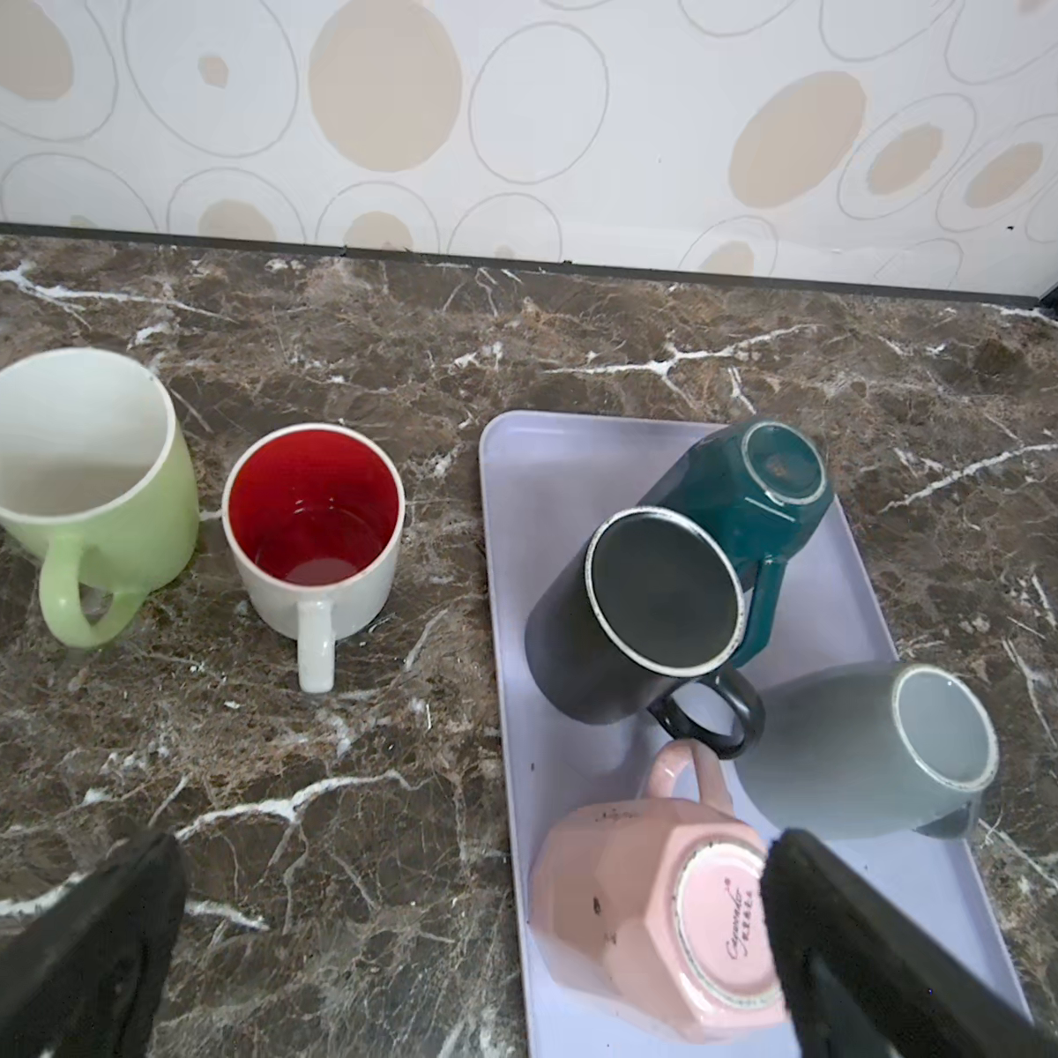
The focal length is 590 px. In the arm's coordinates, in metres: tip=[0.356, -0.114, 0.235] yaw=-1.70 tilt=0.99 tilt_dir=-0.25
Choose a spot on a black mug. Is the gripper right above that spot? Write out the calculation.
Black mug: pixel (634, 626)
Where the gripper would land: (381, 885)
Offset right in the image ≈ 0.099 m
Offset up in the image ≈ 0.093 m
Image right, in the arm's axes = (cos(yaw), sin(yaw)) = (cos(-1.70), sin(-1.70)) = (-0.129, -0.992)
Image up, in the arm's axes = (-sin(yaw), cos(yaw)) = (0.992, -0.129)
Move = offset right * image right + offset up * image up = 0.099 * (-0.129, -0.992) + 0.093 * (0.992, -0.129) = (0.079, -0.110) m
New position = tip + move = (0.356, -0.114) + (0.079, -0.110) = (0.435, -0.224) m
Distance to move = sqrt(0.079^2 + (-0.110)^2) = 0.135 m
Lined up (within 0.02 m)? 0.135 >= 0.02, so no
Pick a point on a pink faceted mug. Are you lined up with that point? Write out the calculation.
Pink faceted mug: pixel (646, 923)
Where the gripper would land: (381, 885)
Offset right in the image ≈ 0.084 m
Offset up in the image ≈ -0.011 m
Image right, in the arm's axes = (cos(yaw), sin(yaw)) = (cos(-1.70), sin(-1.70)) = (-0.129, -0.992)
Image up, in the arm's axes = (-sin(yaw), cos(yaw)) = (0.992, -0.129)
Move = offset right * image right + offset up * image up = 0.084 * (-0.129, -0.992) + (-0.011) * (0.992, -0.129) = (-0.022, -0.082) m
New position = tip + move = (0.356, -0.114) + (-0.022, -0.082) = (0.334, -0.196) m
Distance to move = sqrt((-0.022)^2 + (-0.082)^2) = 0.085 m
Lined up (within 0.02 m)? 0.085 >= 0.02, so no
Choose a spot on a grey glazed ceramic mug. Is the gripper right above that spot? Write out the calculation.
Grey glazed ceramic mug: pixel (875, 755)
Where the gripper would land: (381, 885)
Offset right in the image ≈ 0.209 m
Offset up in the image ≈ 0.045 m
Image right, in the arm's axes = (cos(yaw), sin(yaw)) = (cos(-1.70), sin(-1.70)) = (-0.129, -0.992)
Image up, in the arm's axes = (-sin(yaw), cos(yaw)) = (0.992, -0.129)
Move = offset right * image right + offset up * image up = 0.209 * (-0.129, -0.992) + 0.045 * (0.992, -0.129) = (0.018, -0.213) m
New position = tip + move = (0.356, -0.114) + (0.018, -0.213) = (0.374, -0.327) m
Distance to move = sqrt(0.018^2 + (-0.213)^2) = 0.214 m
Lined up (within 0.02 m)? 0.214 >= 0.02, so no
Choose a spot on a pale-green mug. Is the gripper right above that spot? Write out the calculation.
Pale-green mug: pixel (70, 453)
Where the gripper would land: (381, 885)
Offset right in the image ≈ -0.170 m
Offset up in the image ≈ 0.178 m
Image right, in the arm's axes = (cos(yaw), sin(yaw)) = (cos(-1.70), sin(-1.70)) = (-0.129, -0.992)
Image up, in the arm's axes = (-sin(yaw), cos(yaw)) = (0.992, -0.129)
Move = offset right * image right + offset up * image up = -0.170 * (-0.129, -0.992) + 0.178 * (0.992, -0.129) = (0.199, 0.146) m
New position = tip + move = (0.356, -0.114) + (0.199, 0.146) = (0.555, 0.032) m
Distance to move = sqrt(0.199^2 + 0.146^2) = 0.247 m
Lined up (within 0.02 m)? 0.247 >= 0.02, so no
